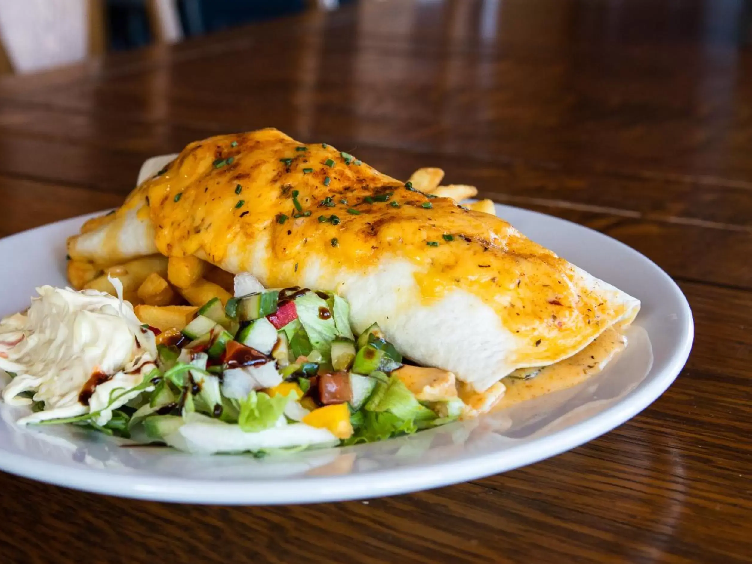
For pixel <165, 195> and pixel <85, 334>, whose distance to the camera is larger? Pixel <165, 195> is the farther one.
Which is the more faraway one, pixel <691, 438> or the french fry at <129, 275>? The french fry at <129, 275>.
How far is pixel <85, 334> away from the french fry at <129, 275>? It comes to 12.4 cm.
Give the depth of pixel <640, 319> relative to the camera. Estimated at 53.0 cm.
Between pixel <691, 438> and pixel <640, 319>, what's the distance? I'd say 5.1 cm.
